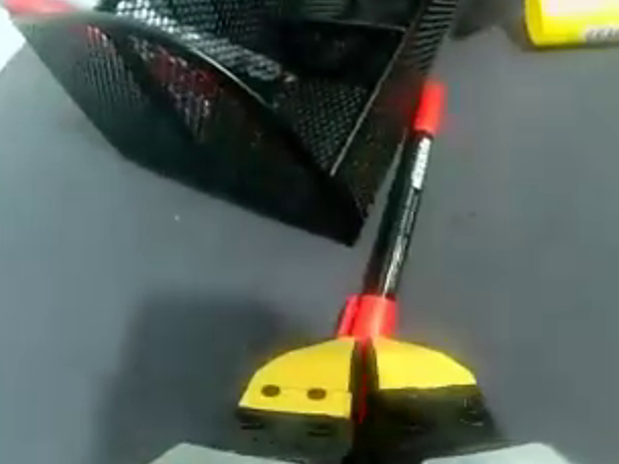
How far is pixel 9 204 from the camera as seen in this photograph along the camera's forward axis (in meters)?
0.23

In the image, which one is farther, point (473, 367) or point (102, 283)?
point (102, 283)

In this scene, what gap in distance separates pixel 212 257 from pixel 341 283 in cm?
5.5

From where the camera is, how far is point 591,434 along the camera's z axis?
0.10 m

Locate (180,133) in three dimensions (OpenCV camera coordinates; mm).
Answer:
(-47, -34, 148)

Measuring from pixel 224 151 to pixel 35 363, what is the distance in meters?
0.14

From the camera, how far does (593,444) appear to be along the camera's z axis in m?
0.10

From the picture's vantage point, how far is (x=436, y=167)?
0.536ft

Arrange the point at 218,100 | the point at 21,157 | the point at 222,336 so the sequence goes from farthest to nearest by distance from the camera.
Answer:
the point at 21,157 > the point at 222,336 > the point at 218,100

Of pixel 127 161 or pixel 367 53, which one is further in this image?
pixel 127 161

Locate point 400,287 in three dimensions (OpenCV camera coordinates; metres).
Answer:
(0.031, 0.020, 0.147)

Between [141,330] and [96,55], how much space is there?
0.352 ft

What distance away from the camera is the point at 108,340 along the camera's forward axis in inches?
6.65

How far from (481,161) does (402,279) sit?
0.06 metres

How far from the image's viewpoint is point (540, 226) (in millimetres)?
140

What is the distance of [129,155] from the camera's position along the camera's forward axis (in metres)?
0.21

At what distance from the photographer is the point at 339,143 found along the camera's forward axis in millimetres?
178

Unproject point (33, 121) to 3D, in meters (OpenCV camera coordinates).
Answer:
(-0.208, -0.070, 0.266)

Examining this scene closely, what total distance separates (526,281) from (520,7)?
6.08 inches

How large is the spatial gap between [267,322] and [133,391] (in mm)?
65

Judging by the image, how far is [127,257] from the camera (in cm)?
18.5

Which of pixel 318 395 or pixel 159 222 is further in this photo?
pixel 159 222

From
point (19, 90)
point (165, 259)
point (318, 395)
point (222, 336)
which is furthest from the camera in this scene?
point (19, 90)
